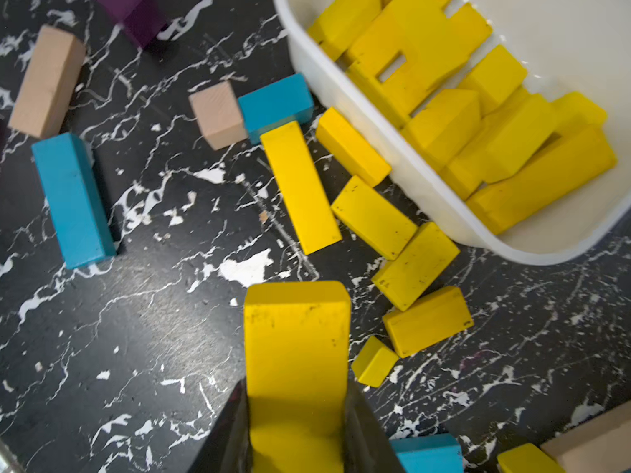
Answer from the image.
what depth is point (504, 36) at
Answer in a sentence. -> Point (504, 36) has a depth from the camera of 0.230 meters.
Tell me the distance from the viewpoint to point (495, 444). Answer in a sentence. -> The estimated depth of point (495, 444) from the camera is 0.229 meters.
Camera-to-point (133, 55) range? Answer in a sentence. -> The estimated depth of point (133, 55) from the camera is 0.212 meters.
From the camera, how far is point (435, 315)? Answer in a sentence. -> The distance between the lens and point (435, 315) is 0.212 meters.
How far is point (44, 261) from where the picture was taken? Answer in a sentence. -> The z-distance from the camera to point (44, 261) is 0.202 meters.
